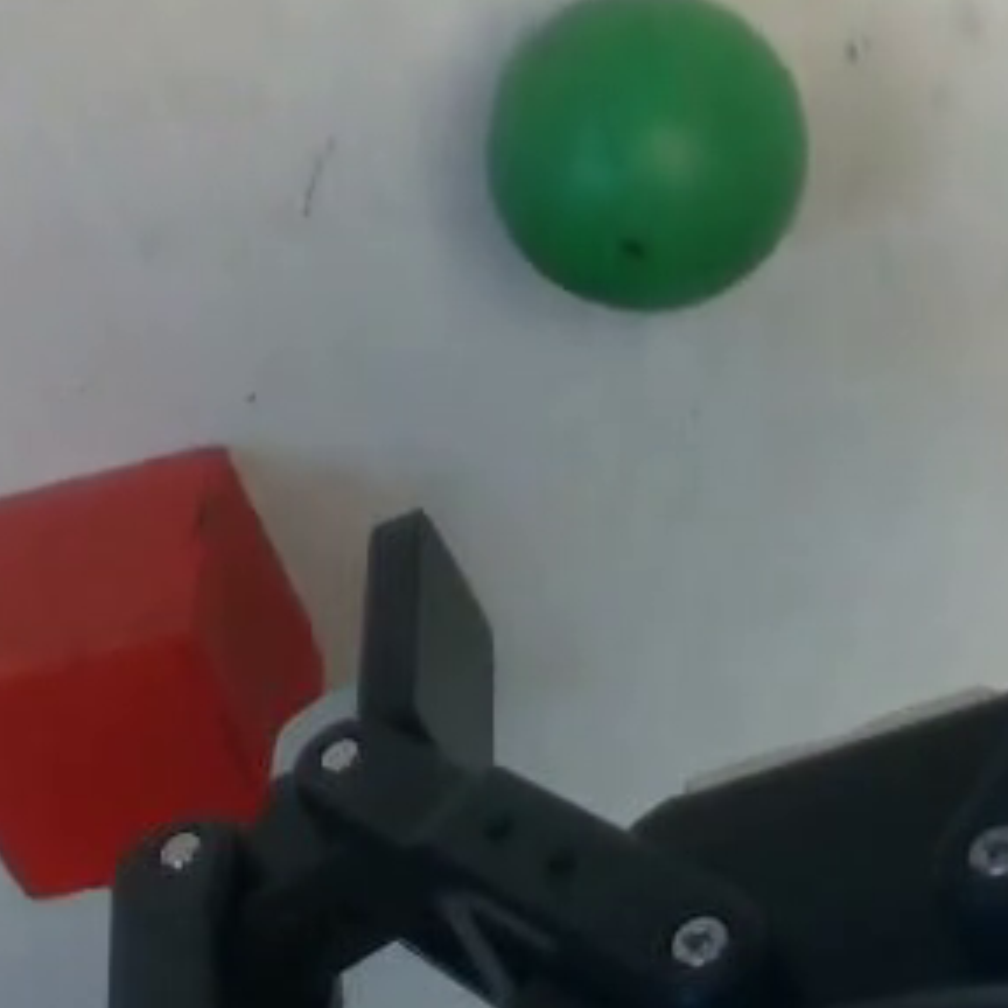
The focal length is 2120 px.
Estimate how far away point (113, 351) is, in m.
0.345
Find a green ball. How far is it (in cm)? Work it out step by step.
Position in the image: (649, 141)
Opposite edges: (488, 147), (806, 147)
Size in the image = 806 - 488 = 318 px
Real size ≈ 4.3 cm
Depth = focal length * real size / size in the image = 2120 * 4.3 / 318 = 28.7 cm
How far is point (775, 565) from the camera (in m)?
0.374
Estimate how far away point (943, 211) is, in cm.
32.8
